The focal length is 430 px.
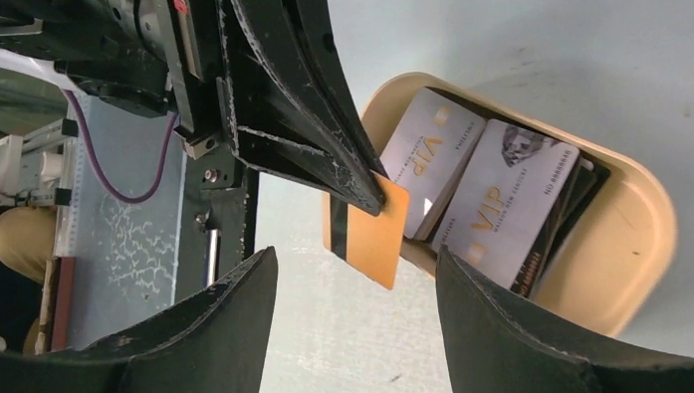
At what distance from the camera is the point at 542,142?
0.747 feet

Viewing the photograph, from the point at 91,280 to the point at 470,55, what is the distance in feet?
2.10

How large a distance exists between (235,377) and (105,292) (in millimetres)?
621

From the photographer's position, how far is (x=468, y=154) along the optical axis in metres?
0.25

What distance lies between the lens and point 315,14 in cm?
18.6

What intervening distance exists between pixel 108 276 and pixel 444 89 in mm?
567

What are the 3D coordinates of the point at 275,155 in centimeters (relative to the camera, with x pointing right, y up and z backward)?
(-3.7, 2.1, -22.6)

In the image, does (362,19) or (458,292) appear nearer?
(458,292)

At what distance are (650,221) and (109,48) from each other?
1.087 feet

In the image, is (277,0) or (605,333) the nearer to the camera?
(277,0)

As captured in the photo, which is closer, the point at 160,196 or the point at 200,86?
the point at 200,86

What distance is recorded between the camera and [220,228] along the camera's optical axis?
0.45m

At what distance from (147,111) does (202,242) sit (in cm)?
14.8

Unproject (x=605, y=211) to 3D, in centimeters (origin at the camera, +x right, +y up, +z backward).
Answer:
(13.5, -0.8, -21.9)

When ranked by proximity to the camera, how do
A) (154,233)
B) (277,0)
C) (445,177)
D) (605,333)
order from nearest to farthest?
(277,0) → (605,333) → (445,177) → (154,233)

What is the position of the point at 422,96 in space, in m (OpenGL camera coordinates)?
(0.049, 0.065, -0.277)

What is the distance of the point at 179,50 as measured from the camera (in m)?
0.18

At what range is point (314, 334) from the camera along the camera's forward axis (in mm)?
352

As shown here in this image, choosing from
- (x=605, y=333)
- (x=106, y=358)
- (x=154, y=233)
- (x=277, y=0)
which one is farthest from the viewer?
(x=154, y=233)

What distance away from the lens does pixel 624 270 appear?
211 mm

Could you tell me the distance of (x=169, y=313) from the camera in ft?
0.30

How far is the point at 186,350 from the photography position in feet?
0.23
